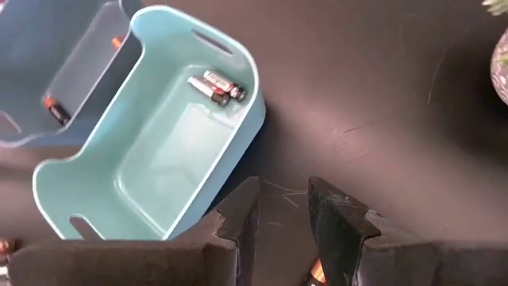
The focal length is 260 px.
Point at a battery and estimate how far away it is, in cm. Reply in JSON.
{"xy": [236, 92], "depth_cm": 25.9}
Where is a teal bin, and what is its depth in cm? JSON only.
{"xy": [140, 182], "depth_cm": 28.9}
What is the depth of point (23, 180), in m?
0.347
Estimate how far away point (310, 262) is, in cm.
22.9
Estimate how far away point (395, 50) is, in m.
0.236
